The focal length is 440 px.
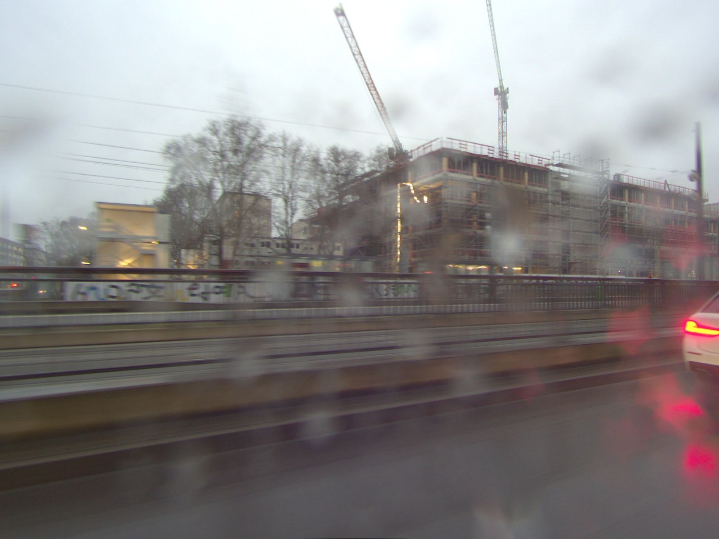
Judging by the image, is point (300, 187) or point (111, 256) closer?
point (111, 256)

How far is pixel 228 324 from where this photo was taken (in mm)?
10033

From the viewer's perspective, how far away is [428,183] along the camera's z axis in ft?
221

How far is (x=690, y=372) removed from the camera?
5.14m

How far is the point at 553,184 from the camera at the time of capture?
73.1 meters

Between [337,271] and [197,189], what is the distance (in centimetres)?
2911

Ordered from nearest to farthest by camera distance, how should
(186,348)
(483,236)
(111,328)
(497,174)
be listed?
(111,328) < (186,348) < (497,174) < (483,236)

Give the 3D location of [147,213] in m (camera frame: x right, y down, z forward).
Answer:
(-20.41, -5.22, 42.63)

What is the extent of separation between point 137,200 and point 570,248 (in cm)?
6581

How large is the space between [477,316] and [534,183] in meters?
63.5

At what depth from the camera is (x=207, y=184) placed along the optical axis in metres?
49.8

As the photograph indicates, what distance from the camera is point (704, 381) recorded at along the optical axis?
497cm

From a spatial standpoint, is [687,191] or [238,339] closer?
[238,339]

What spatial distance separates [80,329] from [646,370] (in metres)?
9.52

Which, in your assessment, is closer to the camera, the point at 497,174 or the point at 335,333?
the point at 335,333

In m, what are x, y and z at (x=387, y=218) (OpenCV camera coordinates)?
(3.38, -5.91, 52.97)

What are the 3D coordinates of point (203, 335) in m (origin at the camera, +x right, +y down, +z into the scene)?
(-3.45, 1.40, 9.77)

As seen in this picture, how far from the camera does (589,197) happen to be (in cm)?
7754

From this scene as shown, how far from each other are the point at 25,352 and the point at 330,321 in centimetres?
623

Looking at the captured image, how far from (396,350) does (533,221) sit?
203 feet

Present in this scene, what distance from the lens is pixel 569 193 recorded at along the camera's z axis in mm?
74909

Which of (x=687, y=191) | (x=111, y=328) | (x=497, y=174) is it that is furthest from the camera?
(x=687, y=191)

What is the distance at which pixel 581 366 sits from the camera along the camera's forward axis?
685cm
